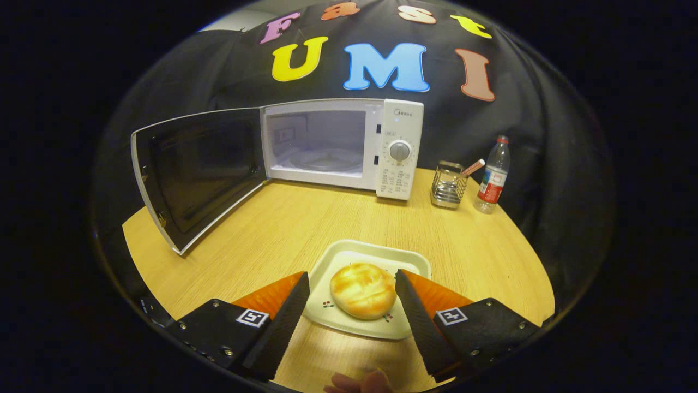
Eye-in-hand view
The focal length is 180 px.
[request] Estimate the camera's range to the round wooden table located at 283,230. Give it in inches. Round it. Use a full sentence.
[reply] The camera is separated from the round wooden table located at 283,230 by 12 in.
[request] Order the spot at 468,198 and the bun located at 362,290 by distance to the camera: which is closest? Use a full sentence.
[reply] Comparing the spot at 468,198 and the bun located at 362,290, the smaller distance from the camera belongs to the bun located at 362,290.
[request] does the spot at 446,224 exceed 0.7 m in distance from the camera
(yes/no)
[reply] no
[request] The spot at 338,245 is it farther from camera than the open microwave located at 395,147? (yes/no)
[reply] no
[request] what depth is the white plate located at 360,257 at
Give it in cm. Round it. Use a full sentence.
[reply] Measured from the camera, the white plate located at 360,257 is 25 cm away.
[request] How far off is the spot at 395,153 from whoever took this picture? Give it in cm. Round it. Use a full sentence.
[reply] The camera sees the spot at 395,153 at a depth of 33 cm.
